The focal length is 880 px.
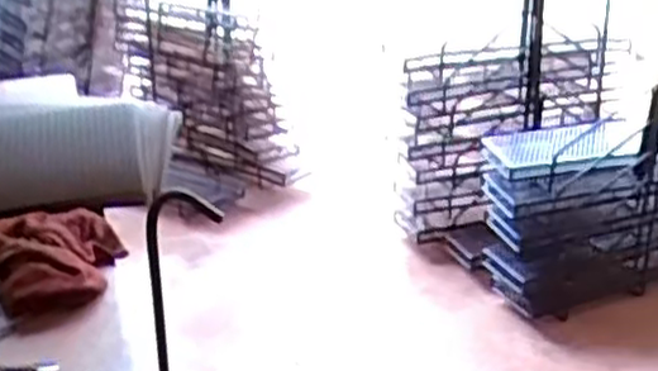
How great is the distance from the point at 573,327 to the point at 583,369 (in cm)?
12.4

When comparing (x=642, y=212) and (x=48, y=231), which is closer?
(x=48, y=231)

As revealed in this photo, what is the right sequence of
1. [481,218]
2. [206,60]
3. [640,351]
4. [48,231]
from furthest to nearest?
[206,60] > [481,218] > [640,351] > [48,231]

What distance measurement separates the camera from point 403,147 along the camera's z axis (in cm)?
191.7

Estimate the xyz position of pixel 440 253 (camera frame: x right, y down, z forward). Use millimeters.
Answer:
(242, 148, 1889)

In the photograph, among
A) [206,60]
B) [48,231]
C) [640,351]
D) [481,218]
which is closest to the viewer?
[48,231]

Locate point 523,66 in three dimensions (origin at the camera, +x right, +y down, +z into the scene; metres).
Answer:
(0.419, -0.257, 1.881)

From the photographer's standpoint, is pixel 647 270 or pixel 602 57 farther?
pixel 602 57

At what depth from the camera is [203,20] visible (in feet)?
6.849

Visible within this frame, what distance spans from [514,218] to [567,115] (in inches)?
19.03

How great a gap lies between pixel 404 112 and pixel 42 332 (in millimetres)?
1208

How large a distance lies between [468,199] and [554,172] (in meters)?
0.240

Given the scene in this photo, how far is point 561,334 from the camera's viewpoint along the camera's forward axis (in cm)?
169.2

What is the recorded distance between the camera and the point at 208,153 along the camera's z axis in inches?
83.44

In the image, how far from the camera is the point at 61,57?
258.9 cm

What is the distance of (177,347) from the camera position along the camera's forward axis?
163.9 cm

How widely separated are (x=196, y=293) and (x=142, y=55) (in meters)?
0.670

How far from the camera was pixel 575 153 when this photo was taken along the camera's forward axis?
65.85 inches

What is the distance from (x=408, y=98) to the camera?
1.842 m

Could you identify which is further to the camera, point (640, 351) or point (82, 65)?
point (82, 65)

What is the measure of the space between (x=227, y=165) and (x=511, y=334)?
2.689 ft

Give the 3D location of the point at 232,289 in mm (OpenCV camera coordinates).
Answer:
(-202, 218, 1851)

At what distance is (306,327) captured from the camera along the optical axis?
1.808 m
